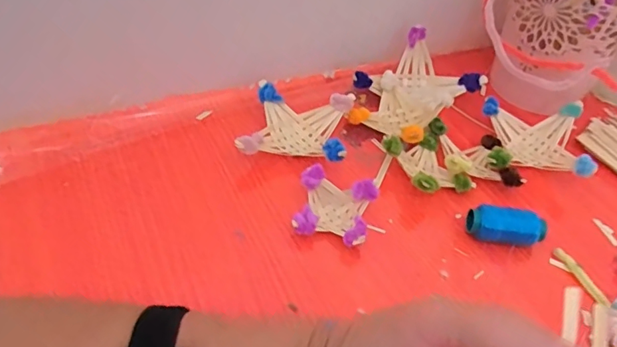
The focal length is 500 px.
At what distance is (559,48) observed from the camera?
449mm

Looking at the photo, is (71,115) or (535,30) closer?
(71,115)

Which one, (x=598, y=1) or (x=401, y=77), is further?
(x=401, y=77)

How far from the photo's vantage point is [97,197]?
0.37m

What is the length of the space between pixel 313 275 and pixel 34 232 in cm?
19.4

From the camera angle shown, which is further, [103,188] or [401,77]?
[401,77]

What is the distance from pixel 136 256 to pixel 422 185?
0.698 ft

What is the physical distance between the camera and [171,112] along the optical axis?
1.442 ft

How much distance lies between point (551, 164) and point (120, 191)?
35.8 cm

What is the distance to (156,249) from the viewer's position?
0.34 meters

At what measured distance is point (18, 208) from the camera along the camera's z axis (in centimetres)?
36.1

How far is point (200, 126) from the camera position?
17.73 inches

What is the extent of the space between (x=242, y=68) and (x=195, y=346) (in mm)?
273

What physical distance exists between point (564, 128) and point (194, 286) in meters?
0.35

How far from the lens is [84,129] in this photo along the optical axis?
0.41m

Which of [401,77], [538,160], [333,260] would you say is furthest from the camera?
[401,77]

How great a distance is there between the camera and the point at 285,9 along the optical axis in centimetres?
43.0

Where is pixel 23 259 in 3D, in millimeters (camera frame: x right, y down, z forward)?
(-187, 56, 331)

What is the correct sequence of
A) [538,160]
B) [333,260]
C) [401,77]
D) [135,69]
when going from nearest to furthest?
[333,260]
[135,69]
[538,160]
[401,77]

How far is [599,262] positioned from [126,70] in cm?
39.0

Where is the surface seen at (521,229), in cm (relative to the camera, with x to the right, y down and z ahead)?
(15.5, 4.1, 36.5)

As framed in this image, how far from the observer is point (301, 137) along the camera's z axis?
1.440 ft

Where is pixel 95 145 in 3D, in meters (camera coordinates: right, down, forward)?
(-0.177, -0.024, 0.420)
